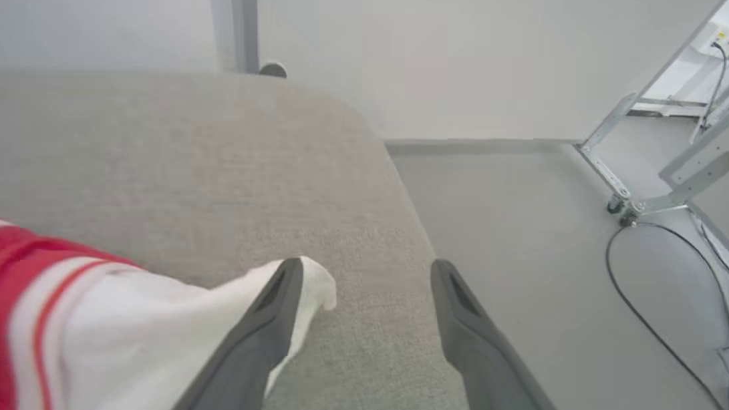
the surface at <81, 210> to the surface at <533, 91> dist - 865 mm
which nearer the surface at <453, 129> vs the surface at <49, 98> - The surface at <49, 98>
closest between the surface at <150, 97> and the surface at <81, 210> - The surface at <81, 210>
